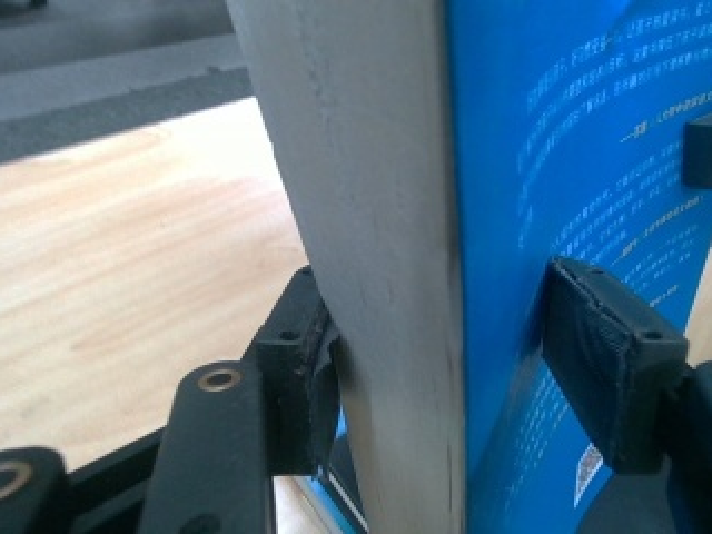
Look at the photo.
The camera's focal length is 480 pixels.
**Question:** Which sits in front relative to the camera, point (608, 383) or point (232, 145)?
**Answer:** point (608, 383)

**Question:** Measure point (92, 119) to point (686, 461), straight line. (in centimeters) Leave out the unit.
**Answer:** 151.3

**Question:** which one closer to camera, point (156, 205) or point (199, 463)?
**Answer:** point (199, 463)

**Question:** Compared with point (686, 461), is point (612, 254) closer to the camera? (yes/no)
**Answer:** no

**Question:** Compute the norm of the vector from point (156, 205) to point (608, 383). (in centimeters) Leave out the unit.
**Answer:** 37.6

